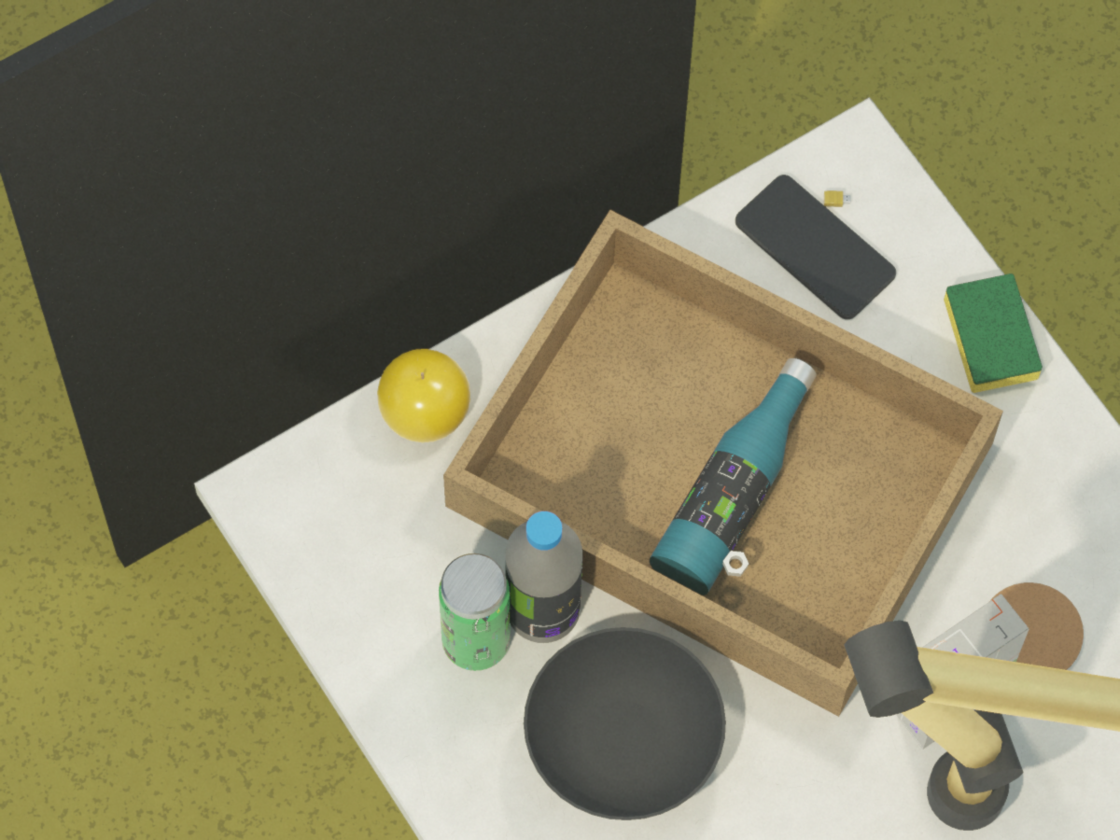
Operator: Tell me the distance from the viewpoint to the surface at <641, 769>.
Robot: 3.00 m.
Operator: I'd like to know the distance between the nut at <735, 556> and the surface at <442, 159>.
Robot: 0.72 m.
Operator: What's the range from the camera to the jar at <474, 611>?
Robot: 2.91 m.
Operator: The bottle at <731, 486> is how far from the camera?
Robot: 3.04 m.
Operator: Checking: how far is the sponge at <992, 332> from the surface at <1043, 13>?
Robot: 1.23 m.
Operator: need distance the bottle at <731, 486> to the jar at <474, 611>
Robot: 0.28 m.
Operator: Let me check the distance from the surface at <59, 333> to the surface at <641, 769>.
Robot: 0.79 m.
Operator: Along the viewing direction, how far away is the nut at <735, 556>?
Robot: 3.03 m.
